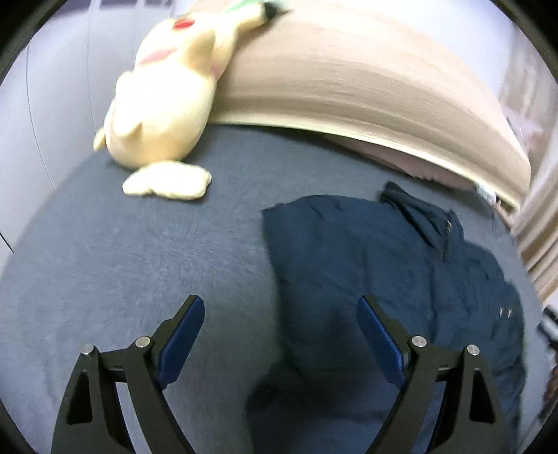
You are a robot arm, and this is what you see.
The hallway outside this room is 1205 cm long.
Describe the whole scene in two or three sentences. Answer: A dark navy jacket-like garment is laid out on a bed with a plain grey-blue cover. A yellow plush toy rests at the upper left against a curved beige headboard, and pale curtains hang at the right. Two black gripper fingers reach in from the bottom of the view.
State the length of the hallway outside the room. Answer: The hallway is 1205 cm long.
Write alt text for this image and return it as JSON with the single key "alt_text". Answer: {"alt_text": "Black gripper fingers above a bed with a dark blue garment laid out and a yellow plush toy by a beige headboard"}
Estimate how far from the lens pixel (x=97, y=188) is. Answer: 22.7 centimeters.
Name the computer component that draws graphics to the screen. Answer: The graphics card (GPU)
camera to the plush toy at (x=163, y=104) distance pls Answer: 21.5 centimeters.
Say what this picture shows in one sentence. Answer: A dark blue garment lies spread on a grey-blue bed, with a yellow plush toy near the padded headboard and two black gripper fingers in the foreground.
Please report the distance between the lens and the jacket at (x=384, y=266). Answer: 21.5 centimeters.
